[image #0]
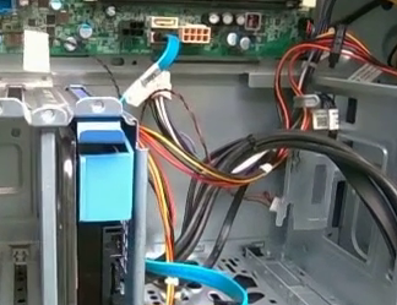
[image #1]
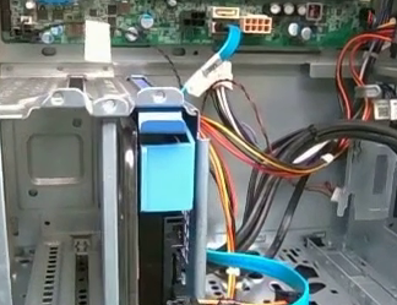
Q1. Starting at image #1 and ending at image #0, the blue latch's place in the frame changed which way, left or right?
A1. Left.

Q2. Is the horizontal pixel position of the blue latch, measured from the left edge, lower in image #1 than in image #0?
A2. No.

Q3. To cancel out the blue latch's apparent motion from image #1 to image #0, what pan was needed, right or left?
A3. Left.

